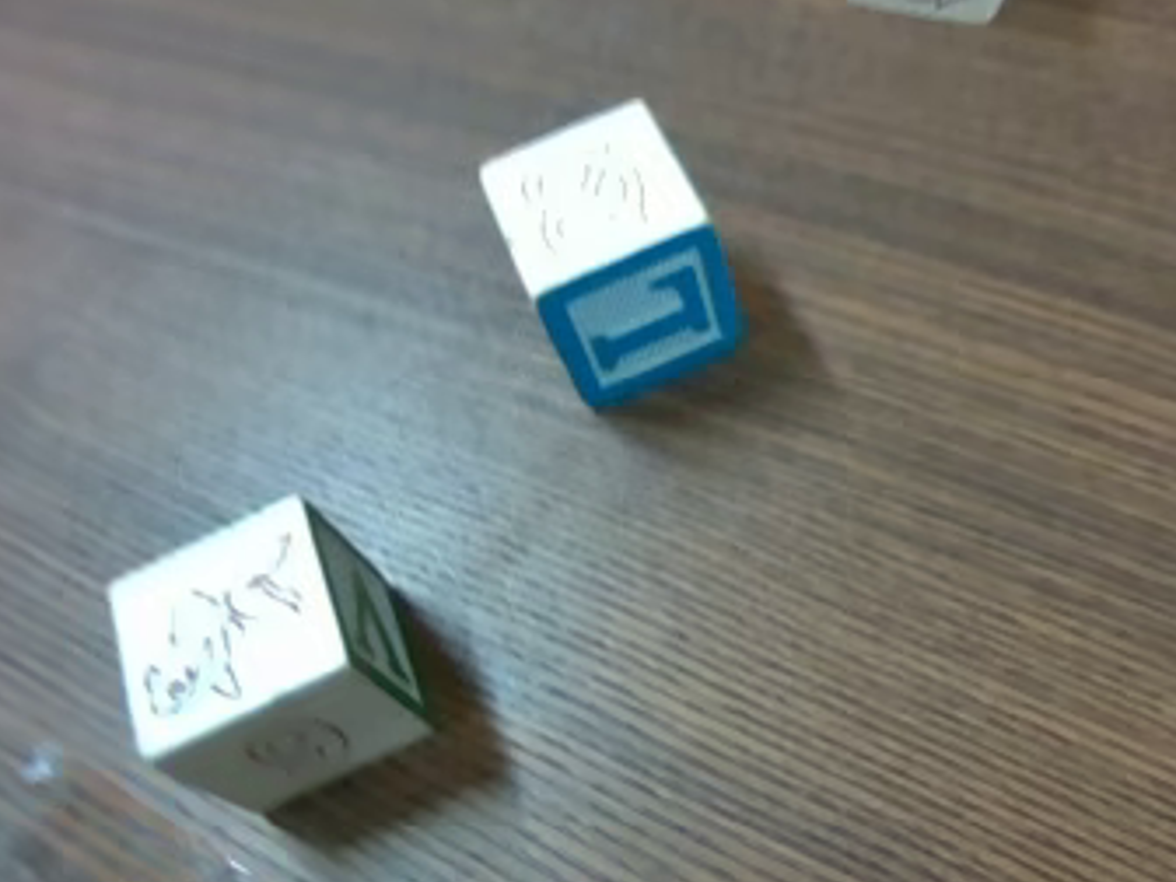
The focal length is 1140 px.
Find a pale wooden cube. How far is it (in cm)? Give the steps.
Pixel: (257, 617)
Edges: (203, 541), (318, 785)
Apparent span = √((318 - 203)² + (785 - 541)²) = 270 px
Physical span ≈ 3.8 cm
Distance from the camera = focal length · physical span / apparent span = 1140 · 3.8 / 270 = 16.0 cm
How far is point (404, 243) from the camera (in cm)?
22.0
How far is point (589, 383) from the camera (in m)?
0.188
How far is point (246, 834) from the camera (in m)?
0.171
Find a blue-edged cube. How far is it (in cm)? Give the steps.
Pixel: (589, 194)
Edges: (563, 131), (672, 377)
Apparent span = √((672 - 563)² + (377 - 131)²) = 269 px
Physical span ≈ 4.3 cm
Distance from the camera = focal length · physical span / apparent span = 1140 · 4.3 / 269 = 18.2 cm
